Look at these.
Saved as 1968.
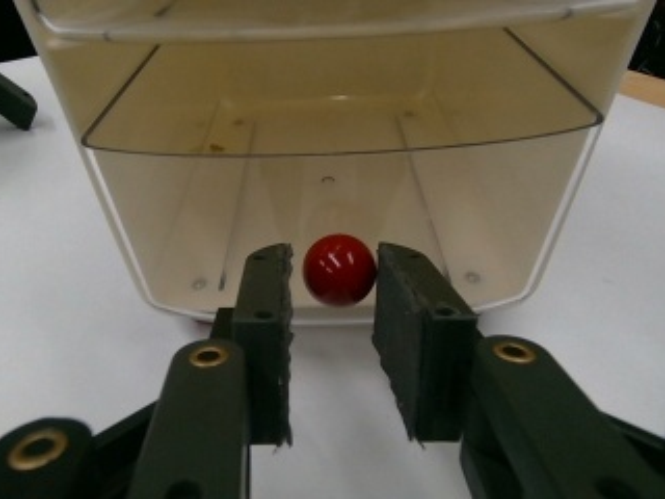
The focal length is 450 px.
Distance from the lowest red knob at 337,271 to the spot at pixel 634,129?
25.5 centimetres

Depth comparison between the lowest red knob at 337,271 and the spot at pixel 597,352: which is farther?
The spot at pixel 597,352

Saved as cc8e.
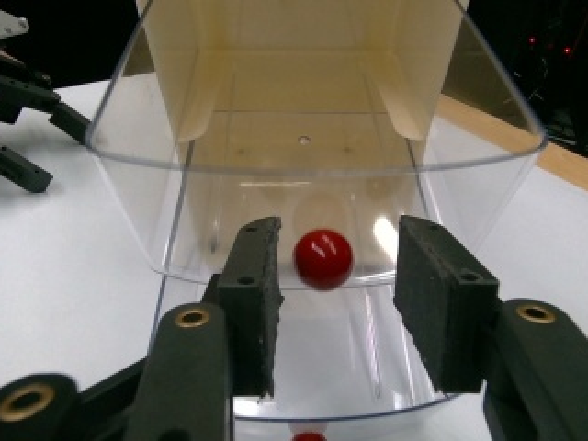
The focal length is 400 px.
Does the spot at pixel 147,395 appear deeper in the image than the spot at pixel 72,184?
No

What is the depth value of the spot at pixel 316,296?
25.1 centimetres

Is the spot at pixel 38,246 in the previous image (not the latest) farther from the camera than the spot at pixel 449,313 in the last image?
Yes

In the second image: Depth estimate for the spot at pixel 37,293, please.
25.3 centimetres

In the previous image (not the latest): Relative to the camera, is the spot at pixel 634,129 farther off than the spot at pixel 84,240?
Yes

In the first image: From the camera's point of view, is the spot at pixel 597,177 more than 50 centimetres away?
No

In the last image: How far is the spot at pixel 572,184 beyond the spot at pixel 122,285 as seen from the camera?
9.0 centimetres

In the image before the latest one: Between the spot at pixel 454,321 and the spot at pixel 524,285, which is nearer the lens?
The spot at pixel 454,321

